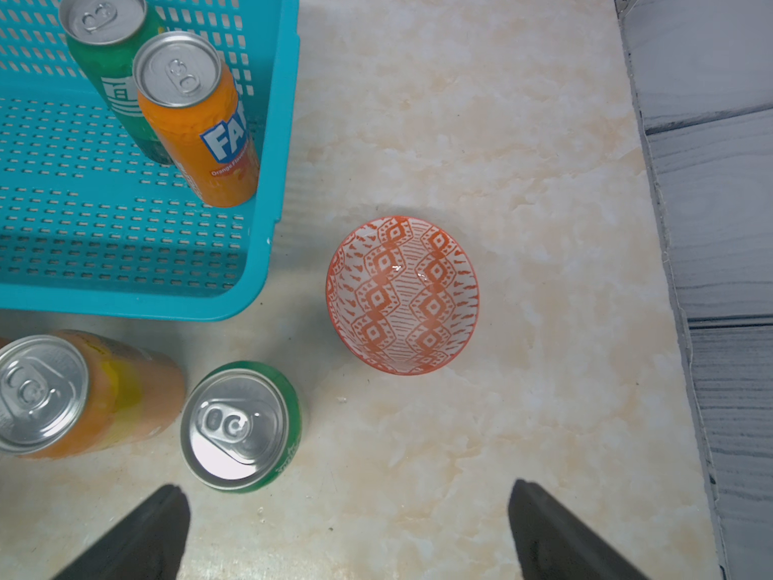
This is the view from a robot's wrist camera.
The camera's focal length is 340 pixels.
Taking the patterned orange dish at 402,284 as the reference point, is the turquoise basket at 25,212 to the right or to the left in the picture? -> left
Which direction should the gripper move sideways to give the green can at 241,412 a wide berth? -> right
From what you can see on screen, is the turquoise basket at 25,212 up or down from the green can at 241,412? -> up
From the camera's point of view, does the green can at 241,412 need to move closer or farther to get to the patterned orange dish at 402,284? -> farther
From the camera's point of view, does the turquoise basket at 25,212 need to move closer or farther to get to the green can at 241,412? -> closer
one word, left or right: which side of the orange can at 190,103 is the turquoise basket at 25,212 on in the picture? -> left
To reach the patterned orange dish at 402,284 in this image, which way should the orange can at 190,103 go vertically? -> down
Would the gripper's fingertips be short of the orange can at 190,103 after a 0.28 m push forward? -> no
